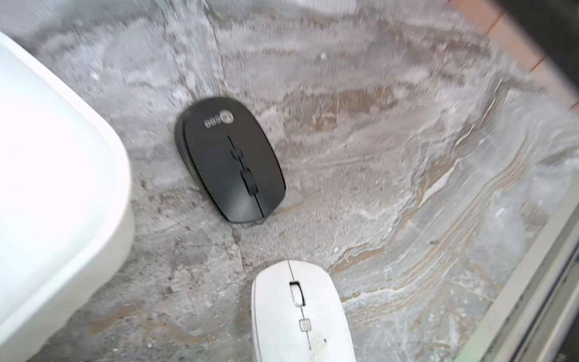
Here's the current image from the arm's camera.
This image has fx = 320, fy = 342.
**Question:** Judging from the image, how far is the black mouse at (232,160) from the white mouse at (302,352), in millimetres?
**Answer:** 120

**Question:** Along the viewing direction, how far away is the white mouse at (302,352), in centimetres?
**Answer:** 16.7

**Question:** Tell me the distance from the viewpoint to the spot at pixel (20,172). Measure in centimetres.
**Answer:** 20.6

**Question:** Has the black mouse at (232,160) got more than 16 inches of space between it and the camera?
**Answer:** No

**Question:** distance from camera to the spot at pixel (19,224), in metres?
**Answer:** 0.191

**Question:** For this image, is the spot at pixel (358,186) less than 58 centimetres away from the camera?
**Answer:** Yes

